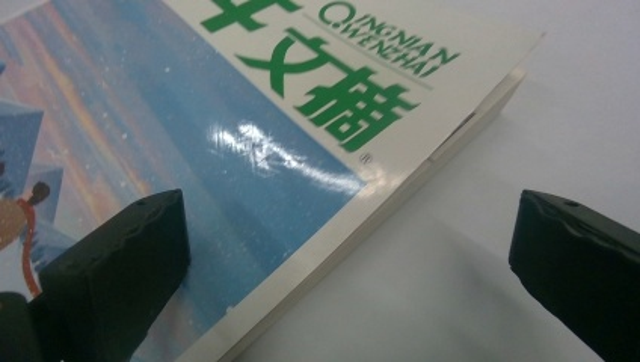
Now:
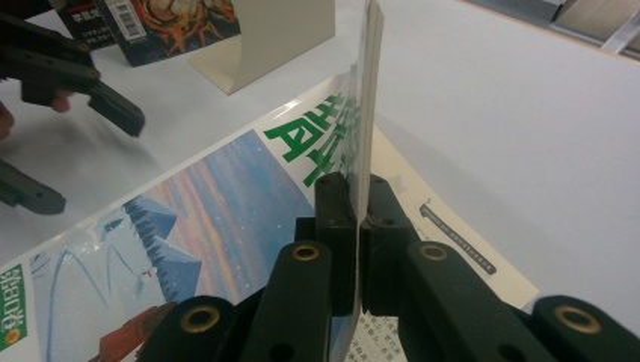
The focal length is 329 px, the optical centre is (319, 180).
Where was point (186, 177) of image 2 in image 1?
[23, 22]
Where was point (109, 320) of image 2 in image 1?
out of view
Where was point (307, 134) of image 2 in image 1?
out of view
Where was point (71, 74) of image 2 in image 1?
moved
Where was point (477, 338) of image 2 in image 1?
on the gripper
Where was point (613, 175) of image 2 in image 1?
out of view
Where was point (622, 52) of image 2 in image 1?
out of view
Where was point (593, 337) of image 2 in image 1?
on the gripper
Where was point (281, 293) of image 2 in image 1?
on the gripper
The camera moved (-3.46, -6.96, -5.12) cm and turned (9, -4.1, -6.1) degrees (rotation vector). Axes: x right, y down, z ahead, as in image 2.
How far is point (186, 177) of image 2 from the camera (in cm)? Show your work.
Same point in image 1: (23, 22)
Lens distortion: small
Corrected for the turn = (23, 22) rotated by (-9, 4.1, 6.1) degrees = (93, 63)
Shift in y = 63 − 177 = -114 px
Pixels from centre = 63 − 180 = -117 px
Depth = (focal length × move down − pixels from centre × move ahead) ÷ shift = (329 × (-6.96) − (-117) × (-5.12)) ÷ (-114) = (-2289.84 − 599.04) ÷ (-114) = -2888.88 ÷ (-114) = 25.3 cm
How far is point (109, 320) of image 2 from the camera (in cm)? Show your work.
Same point in image 1: out of view, so can't triangulate
Depth by eye ≈ 18.9 cm
